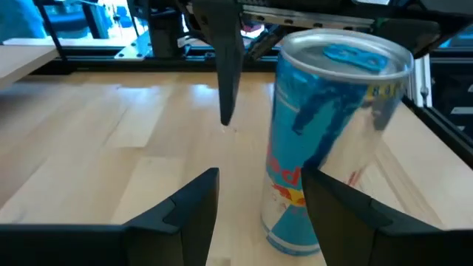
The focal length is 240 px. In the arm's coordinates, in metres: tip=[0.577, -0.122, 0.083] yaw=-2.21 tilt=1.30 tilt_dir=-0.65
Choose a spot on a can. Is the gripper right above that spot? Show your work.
Can: at (333, 133)
Where the gripper would land: below the image
Gap right in the image ~ 0.030 m
Gap up in the image ~ 0.005 m
Image right, in the arm's axes = (cos(yaw), sin(yaw)) = (cos(-2.21), sin(-2.21)) = (-0.597, -0.803)
Image up, in the arm's axes = (-sin(yaw), cos(yaw)) = (0.803, -0.597)
Move = gap right * image right + gap up * image up = 0.030 * (-0.597, -0.803) + 0.005 * (0.803, -0.597) = (-0.014, -0.027) m
Target = tip + move = (0.577, -0.122) + (-0.014, -0.027) = (0.563, -0.149) m
Distance to move = sqrt((-0.014)**2 + (-0.027)**2) = 0.030 m
Lined up (within 0.02 m)? 0.030 >= 0.02, so no
